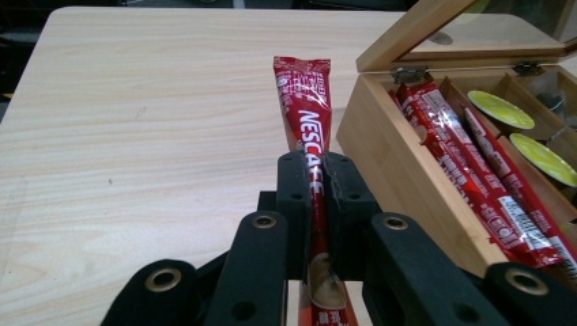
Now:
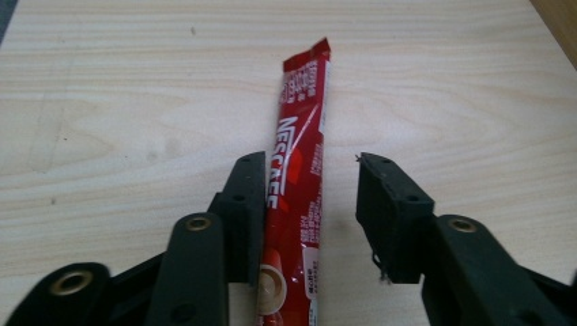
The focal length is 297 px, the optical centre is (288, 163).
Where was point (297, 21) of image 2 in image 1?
[183, 167]
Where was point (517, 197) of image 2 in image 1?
hidden
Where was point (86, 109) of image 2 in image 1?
[27, 247]
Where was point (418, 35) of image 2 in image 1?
[262, 170]
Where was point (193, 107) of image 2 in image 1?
[106, 237]
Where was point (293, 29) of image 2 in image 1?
[180, 173]
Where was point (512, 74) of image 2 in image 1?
hidden
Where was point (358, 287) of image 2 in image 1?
out of view
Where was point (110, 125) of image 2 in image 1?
[45, 257]
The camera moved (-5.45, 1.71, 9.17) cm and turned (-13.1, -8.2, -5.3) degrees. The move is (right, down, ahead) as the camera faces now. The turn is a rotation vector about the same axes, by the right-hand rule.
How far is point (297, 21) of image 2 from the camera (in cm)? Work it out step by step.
Match in image 1: (183, 167)
Lens distortion: small
Without the rotation = (183, 167) rotated by (13.1, 8.2, 5.3) degrees = (230, 91)
Shift in y = 91 - 21 = 70 px
Pixels from centre = 91 - 163 = -72 px
Depth = (focal length · move down - pixels from centre · move ahead) / shift = (297 · 1.71 - (-72) · 9.17) / 70 = (507.87 - (-660.24)) / 70 = 1168.11 / 70 = 16.7 cm
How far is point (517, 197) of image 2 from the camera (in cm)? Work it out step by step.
Match in image 1: hidden, so can't triangulate
Depth by eye ≈ 12.4 cm
